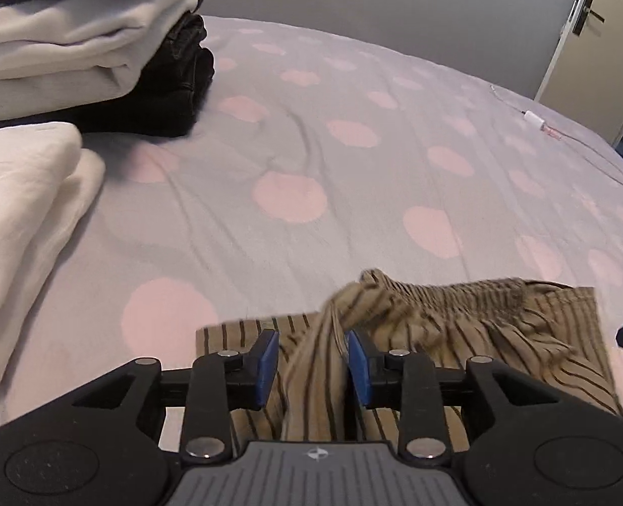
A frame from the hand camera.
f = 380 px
Comparing how far point (550,142) and point (191,239) are from the camera, the farther is point (550,142).
The distance between the lens and point (135,54) is 26.3 cm.
Of the pair point (523,356) and point (275,11), the one farther out is point (275,11).
In camera coordinates, point (294,139) has a depth of 41.8 cm.
